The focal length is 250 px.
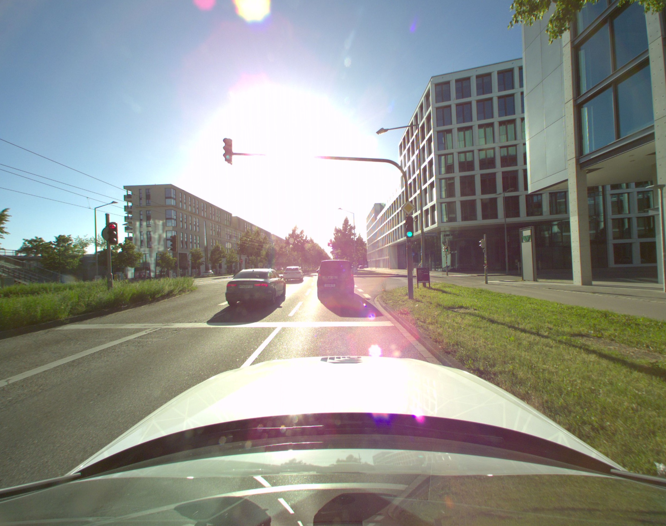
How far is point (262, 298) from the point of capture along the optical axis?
8.69m

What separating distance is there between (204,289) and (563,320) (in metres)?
18.4

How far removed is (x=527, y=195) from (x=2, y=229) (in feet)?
183

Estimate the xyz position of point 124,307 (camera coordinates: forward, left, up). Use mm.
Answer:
(8863, 7573, -1620)

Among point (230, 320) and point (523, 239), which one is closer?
point (230, 320)

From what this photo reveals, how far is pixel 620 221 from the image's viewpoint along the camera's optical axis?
34.3 meters

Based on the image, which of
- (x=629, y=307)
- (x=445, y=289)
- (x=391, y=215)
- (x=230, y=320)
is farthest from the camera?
(x=391, y=215)

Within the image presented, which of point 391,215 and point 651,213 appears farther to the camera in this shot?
point 391,215

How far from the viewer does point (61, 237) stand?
94.6 feet

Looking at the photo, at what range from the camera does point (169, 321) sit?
705 centimetres

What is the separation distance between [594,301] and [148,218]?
85.8 metres

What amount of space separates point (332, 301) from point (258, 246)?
60.0 m

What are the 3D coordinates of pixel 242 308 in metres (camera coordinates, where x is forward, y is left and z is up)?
(8.99, 3.45, -1.68)

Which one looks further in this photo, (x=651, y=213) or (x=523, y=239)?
(x=523, y=239)

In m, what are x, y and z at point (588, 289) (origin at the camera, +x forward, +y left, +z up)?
(12.08, -12.16, -1.35)

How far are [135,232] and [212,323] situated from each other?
80.3 metres

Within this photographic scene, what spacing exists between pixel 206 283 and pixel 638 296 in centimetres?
2765

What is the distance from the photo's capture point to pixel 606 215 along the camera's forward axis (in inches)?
1368

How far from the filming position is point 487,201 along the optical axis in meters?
34.2

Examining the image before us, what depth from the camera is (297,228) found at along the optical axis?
2194 inches

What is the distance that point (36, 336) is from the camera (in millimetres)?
5832

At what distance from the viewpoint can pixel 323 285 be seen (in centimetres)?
1080

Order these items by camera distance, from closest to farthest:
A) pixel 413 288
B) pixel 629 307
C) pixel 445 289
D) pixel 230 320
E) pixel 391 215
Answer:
pixel 230 320 → pixel 629 307 → pixel 445 289 → pixel 413 288 → pixel 391 215
